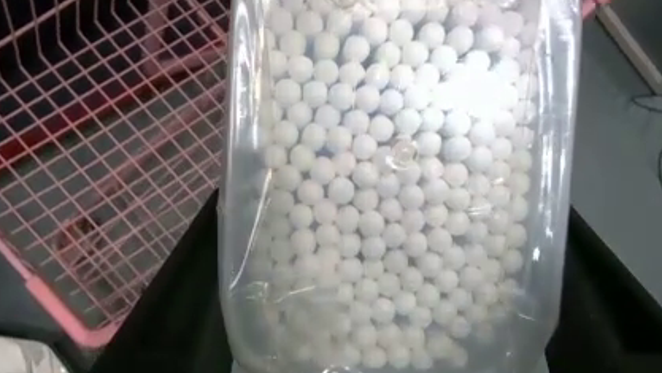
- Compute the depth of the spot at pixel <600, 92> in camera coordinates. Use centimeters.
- about 154 centimeters
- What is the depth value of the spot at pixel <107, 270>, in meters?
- about 1.07 meters
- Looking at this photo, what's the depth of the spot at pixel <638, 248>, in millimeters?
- about 1444 millimeters
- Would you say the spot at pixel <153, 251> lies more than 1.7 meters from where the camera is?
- no
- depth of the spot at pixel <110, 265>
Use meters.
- about 1.07 meters
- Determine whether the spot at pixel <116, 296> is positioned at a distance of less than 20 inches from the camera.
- no
